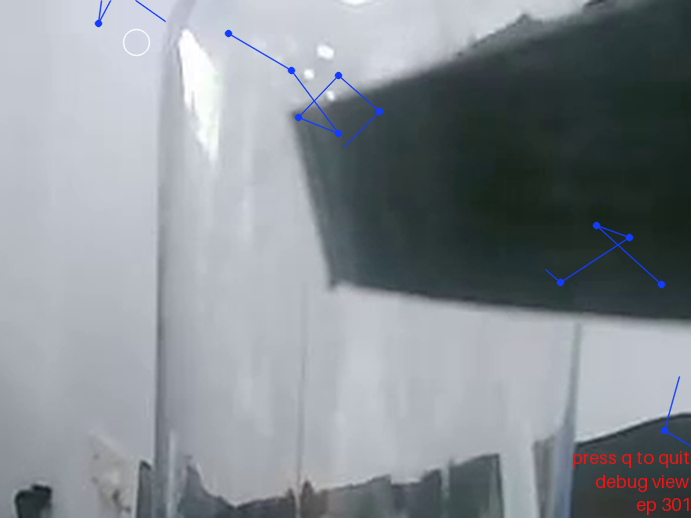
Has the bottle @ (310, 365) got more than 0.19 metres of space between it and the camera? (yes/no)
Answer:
No.
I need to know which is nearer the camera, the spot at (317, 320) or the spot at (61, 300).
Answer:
spot at (317, 320)
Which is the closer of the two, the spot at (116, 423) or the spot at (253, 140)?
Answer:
spot at (253, 140)
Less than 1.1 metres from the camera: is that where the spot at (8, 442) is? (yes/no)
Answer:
No.
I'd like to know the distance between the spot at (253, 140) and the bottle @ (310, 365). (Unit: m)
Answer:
0.02
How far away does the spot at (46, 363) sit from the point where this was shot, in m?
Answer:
2.00
